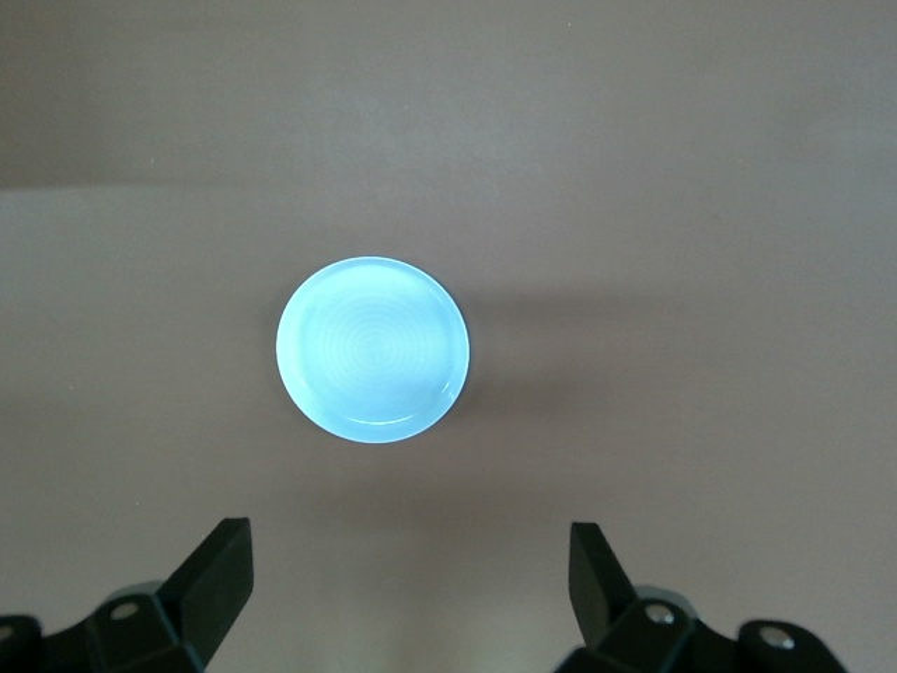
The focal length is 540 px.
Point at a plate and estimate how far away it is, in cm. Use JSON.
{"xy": [372, 332], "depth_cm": 53.0}
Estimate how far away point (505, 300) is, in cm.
52.6
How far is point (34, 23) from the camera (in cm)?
47.3
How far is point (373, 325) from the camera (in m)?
0.529
